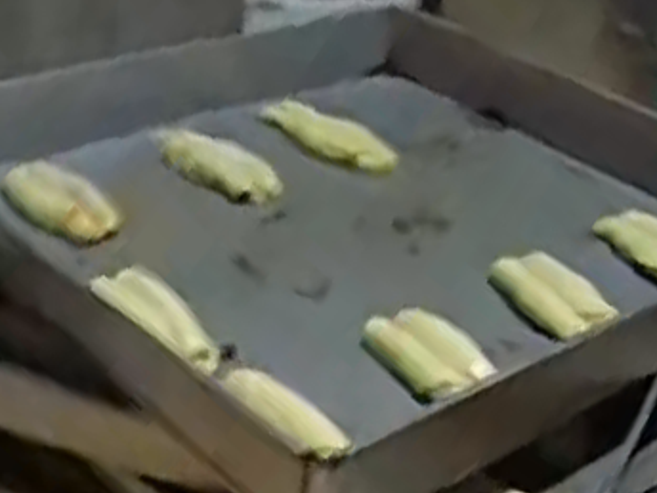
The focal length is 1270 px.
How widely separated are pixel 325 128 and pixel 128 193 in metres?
0.192

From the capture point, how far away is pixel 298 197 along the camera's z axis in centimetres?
102.6

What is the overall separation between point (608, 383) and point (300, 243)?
228 millimetres

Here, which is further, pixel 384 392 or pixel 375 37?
pixel 375 37

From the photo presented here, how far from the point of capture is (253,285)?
82.0 cm

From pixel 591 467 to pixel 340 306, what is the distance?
0.614ft

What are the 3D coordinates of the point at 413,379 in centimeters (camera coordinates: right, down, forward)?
(4.8, 7.5, 71.5)

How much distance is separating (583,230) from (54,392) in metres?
0.431

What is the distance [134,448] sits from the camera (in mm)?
693

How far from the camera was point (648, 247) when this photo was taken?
83.3 cm

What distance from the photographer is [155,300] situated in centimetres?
74.0

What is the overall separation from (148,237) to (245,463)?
24.5 cm

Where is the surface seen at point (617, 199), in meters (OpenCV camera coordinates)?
(0.220, -0.036, 0.955)

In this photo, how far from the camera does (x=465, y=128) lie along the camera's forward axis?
40.70 inches

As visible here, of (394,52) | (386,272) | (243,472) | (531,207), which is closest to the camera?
(243,472)

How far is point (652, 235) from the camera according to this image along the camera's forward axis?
2.757 feet

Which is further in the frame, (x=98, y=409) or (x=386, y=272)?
(x=386, y=272)

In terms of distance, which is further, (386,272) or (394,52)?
(394,52)

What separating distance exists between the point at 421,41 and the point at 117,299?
18.92 inches

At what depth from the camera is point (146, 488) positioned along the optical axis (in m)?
0.712

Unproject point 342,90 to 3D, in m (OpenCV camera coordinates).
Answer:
(0.013, -0.131, 1.084)

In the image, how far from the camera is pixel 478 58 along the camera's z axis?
3.603ft

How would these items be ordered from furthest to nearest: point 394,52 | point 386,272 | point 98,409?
point 394,52, point 386,272, point 98,409
